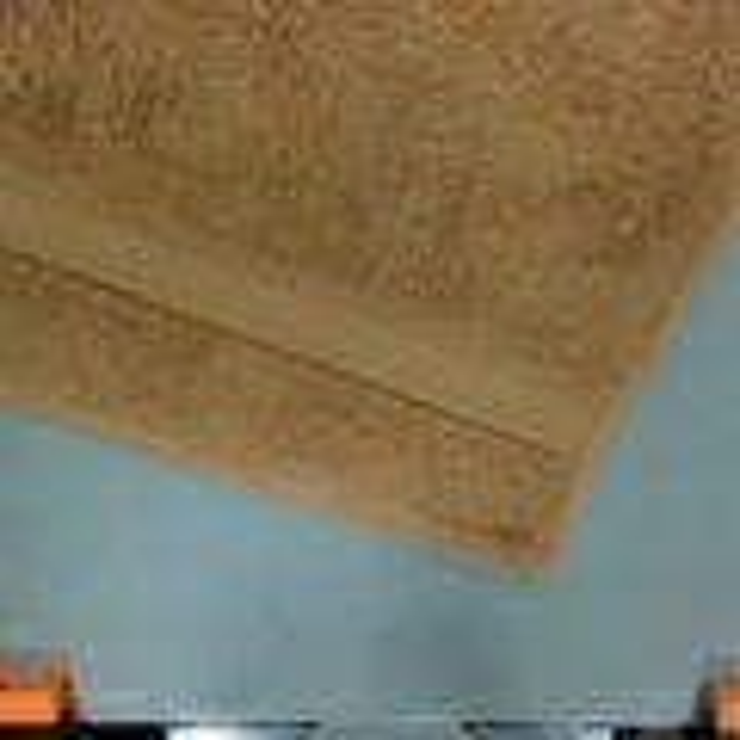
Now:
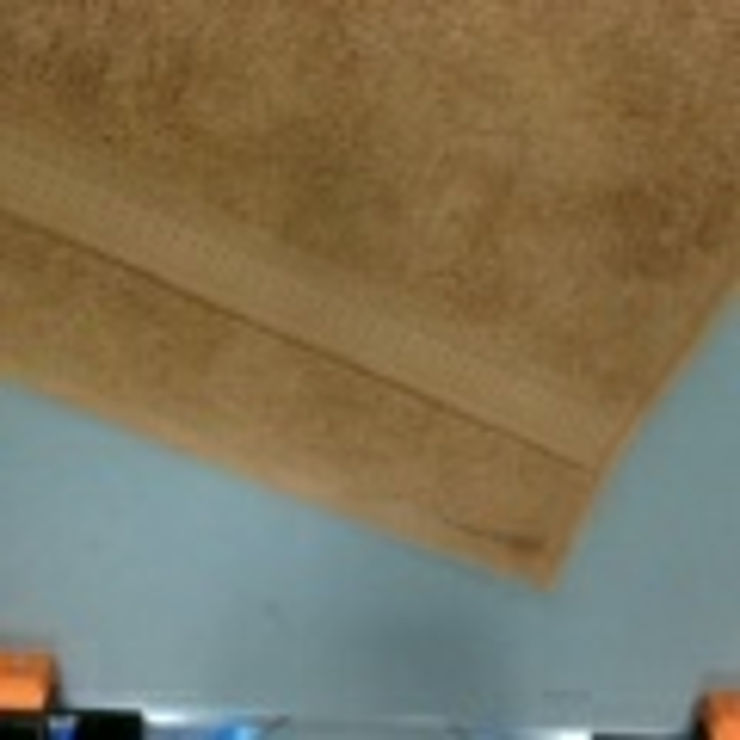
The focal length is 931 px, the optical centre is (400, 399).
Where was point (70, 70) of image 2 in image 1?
[42, 105]
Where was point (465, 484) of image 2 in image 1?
[450, 480]
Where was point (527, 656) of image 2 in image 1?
[527, 649]
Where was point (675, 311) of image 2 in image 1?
[640, 297]
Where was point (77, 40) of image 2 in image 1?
[46, 75]
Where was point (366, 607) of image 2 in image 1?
[365, 608]
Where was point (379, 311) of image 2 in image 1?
[352, 315]
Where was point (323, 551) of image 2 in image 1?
[319, 555]
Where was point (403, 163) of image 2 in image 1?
[364, 171]
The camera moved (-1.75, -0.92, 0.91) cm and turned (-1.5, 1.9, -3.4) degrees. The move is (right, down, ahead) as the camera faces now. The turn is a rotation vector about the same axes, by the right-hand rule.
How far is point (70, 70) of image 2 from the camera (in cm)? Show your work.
Same point in image 1: (42, 105)
Lens distortion: too large to triangulate
Depth ≈ 27.5 cm
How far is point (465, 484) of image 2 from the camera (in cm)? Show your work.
Same point in image 1: (450, 480)
Lens distortion: small
With the camera's turn undone = (450, 480) rotated by (1.5, -1.9, 3.4) degrees = (415, 457)
Disparity in x = 415 − 465 = -50 px
Pixels from centre = 415 − 400 = 15 px
Depth = (focal length × move right − pixels from centre × move ahead) ÷ disparity = (931 × (-1.75) − 15 × 0.91) ÷ (-50) = (-1629.25 − 13.65) ÷ (-50) = -1642.9 ÷ (-50) = 32.9 cm
